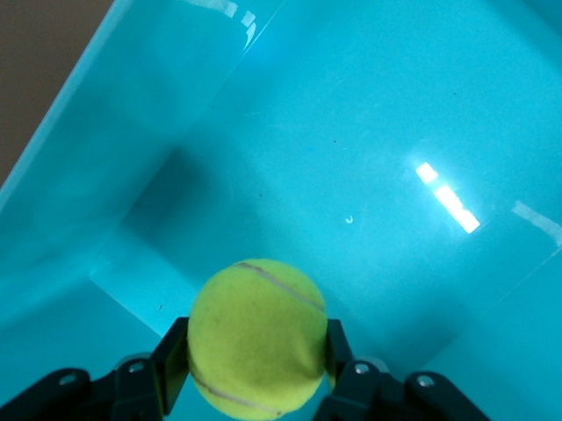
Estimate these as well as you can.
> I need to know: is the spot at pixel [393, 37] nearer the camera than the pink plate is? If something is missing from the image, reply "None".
None
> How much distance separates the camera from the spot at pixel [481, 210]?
205mm.
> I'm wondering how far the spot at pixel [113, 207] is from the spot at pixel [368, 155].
155mm.
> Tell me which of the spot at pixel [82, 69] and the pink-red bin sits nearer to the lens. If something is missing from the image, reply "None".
None
